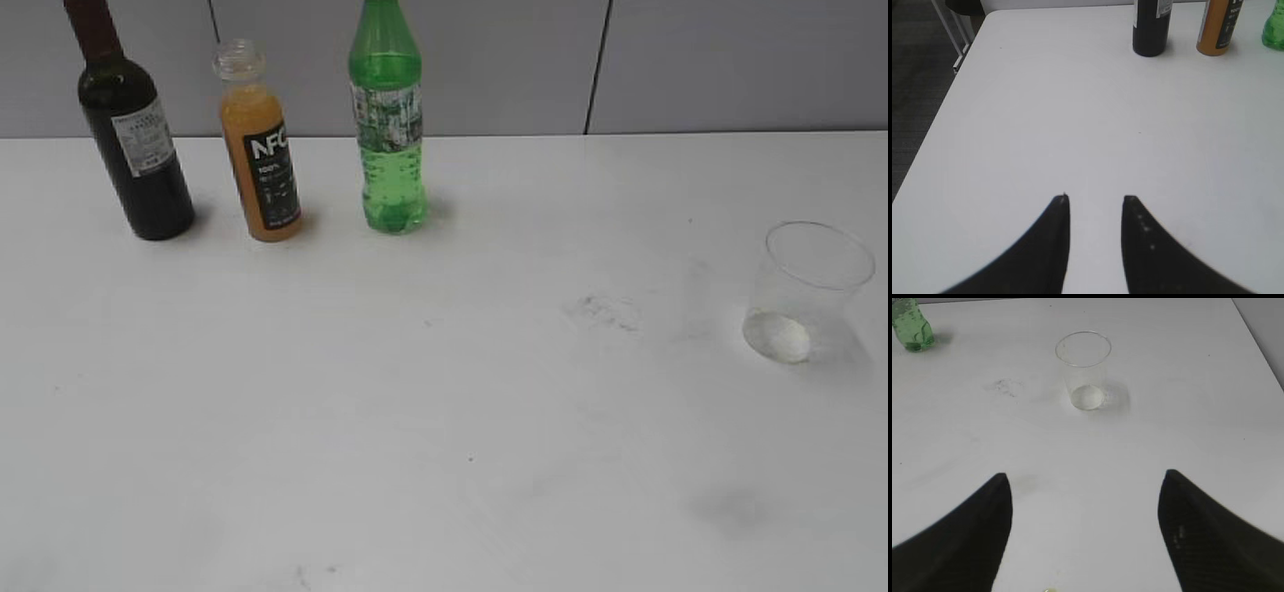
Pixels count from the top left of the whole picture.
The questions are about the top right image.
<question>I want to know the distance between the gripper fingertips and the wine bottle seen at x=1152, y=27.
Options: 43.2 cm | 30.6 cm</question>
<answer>43.2 cm</answer>
